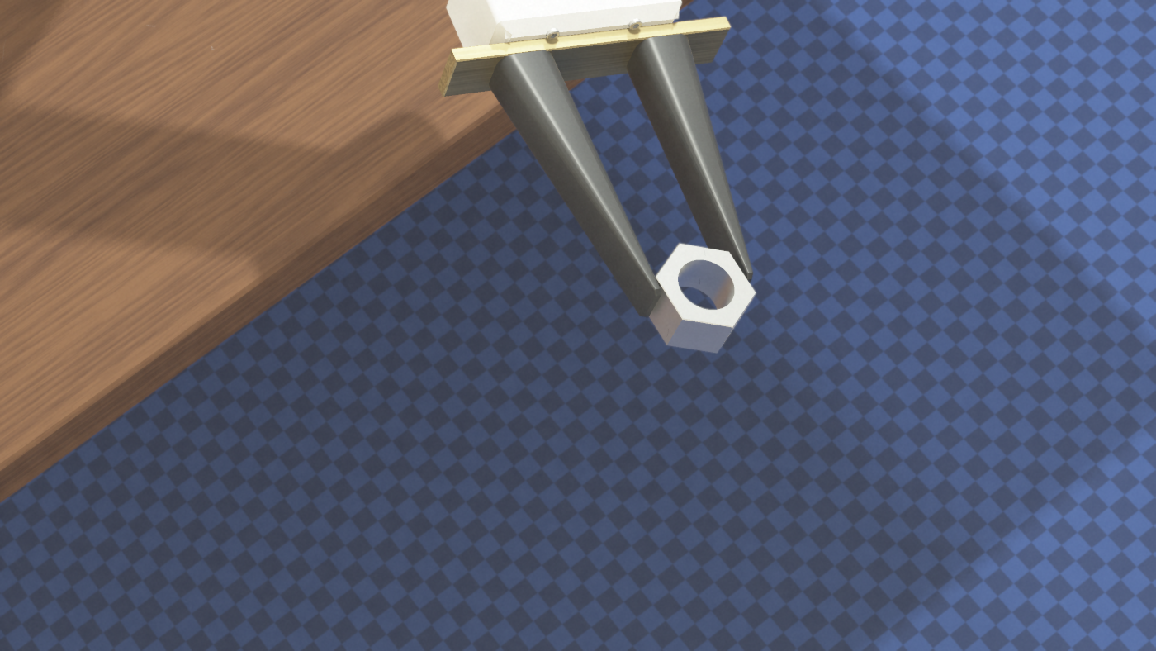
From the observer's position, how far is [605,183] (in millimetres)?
771

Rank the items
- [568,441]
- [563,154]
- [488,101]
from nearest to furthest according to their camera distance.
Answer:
1. [563,154]
2. [488,101]
3. [568,441]

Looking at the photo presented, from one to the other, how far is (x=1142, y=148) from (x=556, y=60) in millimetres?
994

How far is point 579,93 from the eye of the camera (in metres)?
1.765

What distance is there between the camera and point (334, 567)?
5.348ft

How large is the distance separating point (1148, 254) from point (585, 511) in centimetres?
46.7

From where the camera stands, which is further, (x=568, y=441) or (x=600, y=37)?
(x=568, y=441)

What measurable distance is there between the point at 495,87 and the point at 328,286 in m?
0.941

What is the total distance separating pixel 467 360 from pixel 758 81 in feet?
1.067

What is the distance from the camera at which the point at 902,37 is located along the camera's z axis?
5.751ft

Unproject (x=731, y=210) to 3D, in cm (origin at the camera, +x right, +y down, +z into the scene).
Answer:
(5.5, -4.1, 78.1)

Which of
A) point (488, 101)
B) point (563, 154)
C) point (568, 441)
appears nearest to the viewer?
point (563, 154)

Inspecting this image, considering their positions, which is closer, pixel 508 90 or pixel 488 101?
pixel 508 90

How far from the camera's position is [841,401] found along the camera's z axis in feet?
5.374

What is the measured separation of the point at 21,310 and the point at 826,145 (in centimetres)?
84.6

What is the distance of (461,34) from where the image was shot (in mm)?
818

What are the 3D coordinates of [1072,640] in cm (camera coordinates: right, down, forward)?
(34.9, 22.2, 155.0)

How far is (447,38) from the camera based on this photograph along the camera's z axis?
1054 millimetres

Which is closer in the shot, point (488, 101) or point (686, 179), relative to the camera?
point (686, 179)

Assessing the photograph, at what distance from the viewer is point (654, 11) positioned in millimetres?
816

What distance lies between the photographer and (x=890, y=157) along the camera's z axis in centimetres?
171.3

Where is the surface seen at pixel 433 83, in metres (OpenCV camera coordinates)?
(-0.069, -0.115, 1.045)

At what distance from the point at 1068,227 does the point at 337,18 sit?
785 mm
